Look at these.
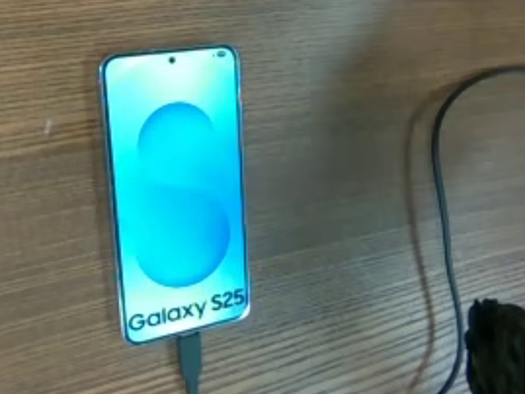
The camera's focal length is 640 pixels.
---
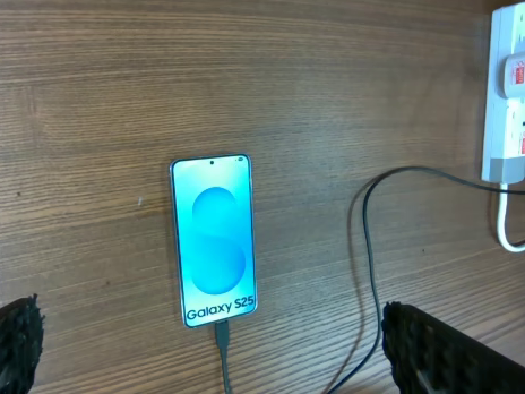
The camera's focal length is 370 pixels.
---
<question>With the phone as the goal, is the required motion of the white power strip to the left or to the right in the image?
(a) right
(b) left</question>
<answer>(b)</answer>
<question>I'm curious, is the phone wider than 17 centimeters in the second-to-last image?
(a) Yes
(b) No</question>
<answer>(b)</answer>
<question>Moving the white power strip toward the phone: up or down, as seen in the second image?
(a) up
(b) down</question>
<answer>(b)</answer>
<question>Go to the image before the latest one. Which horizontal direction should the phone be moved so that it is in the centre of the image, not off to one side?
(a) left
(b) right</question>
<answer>(b)</answer>
